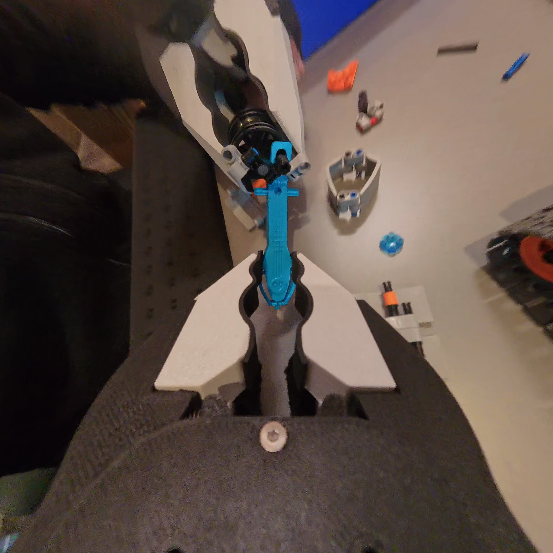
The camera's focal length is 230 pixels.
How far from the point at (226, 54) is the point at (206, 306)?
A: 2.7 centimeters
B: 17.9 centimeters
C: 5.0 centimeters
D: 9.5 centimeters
B
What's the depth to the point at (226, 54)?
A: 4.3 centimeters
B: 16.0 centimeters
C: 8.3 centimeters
B
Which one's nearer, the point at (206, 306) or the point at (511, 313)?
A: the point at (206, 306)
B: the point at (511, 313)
A
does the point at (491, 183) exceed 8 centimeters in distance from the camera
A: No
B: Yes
B
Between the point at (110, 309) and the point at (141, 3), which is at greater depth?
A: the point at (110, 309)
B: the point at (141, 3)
A
